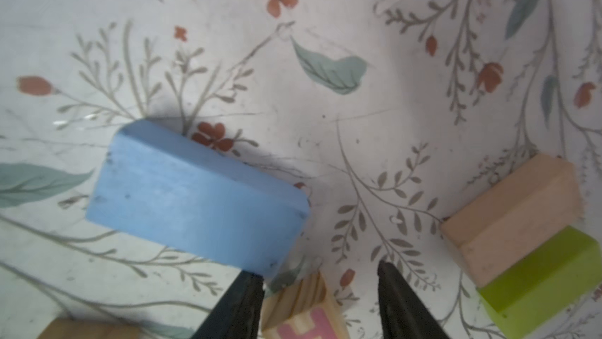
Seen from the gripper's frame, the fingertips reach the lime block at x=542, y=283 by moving 110 mm right, 24 mm down and 12 mm forward.
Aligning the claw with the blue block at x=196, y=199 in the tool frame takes 37 mm left and 40 mm up.
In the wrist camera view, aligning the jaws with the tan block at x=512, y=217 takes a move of 83 mm right and 15 mm up.
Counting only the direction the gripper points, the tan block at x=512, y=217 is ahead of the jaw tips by 14 mm.
